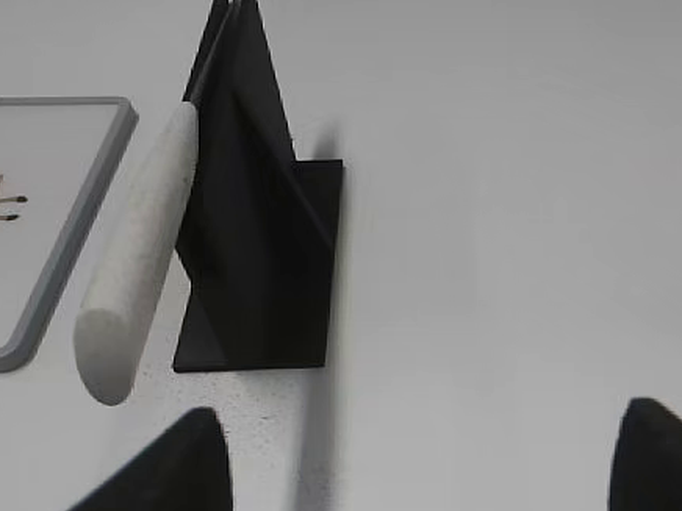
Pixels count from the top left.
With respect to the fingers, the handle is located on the left.
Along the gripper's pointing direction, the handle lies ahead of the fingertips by 12.2 cm.
